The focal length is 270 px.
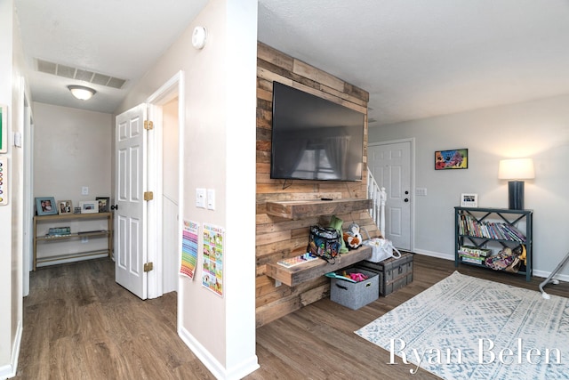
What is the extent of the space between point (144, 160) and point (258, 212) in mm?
1366

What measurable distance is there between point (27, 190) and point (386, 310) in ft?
13.0

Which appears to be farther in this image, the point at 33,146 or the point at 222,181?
the point at 33,146

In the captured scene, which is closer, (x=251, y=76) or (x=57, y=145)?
(x=251, y=76)

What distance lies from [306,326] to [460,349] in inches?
43.7

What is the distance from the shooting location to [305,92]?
97.6 inches

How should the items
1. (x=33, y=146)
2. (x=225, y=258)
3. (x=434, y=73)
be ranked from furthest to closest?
(x=33, y=146)
(x=434, y=73)
(x=225, y=258)

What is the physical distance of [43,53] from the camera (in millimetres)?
2453

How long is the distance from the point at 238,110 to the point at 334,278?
190cm

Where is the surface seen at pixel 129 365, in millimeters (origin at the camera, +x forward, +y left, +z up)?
(1763, 998, -1126)

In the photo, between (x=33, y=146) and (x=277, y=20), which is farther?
(x=33, y=146)

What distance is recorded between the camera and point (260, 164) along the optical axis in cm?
223

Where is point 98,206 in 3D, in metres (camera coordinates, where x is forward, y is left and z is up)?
(4.24, 2.88, -0.25)

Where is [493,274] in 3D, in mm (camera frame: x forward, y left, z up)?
(3588, -2740, -1105)

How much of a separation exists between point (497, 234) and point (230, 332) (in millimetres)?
3725

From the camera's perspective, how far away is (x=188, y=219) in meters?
2.03

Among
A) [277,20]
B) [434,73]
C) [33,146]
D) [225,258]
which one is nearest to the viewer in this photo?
[225,258]

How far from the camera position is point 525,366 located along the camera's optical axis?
175cm

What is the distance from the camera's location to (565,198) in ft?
11.0

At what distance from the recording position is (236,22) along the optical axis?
5.29 ft

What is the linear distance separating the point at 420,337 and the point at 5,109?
315 cm

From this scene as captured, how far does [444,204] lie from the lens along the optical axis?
4.32 meters

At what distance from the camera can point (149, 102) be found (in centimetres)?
270
